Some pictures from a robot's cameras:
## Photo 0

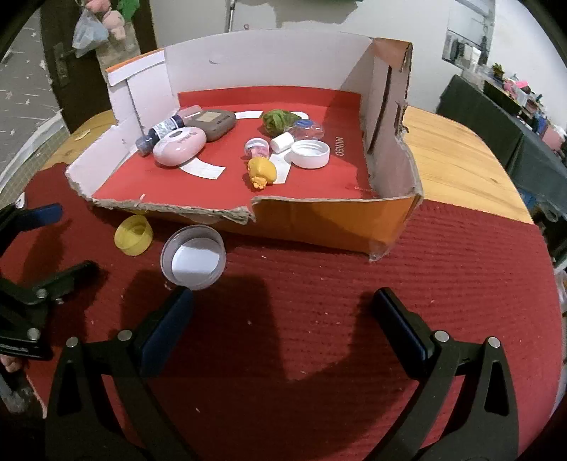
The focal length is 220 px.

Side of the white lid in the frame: left.
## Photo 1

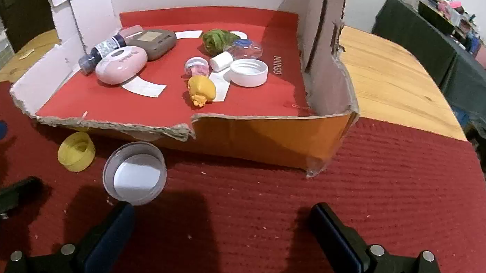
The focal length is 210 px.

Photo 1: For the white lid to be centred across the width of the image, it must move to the right.
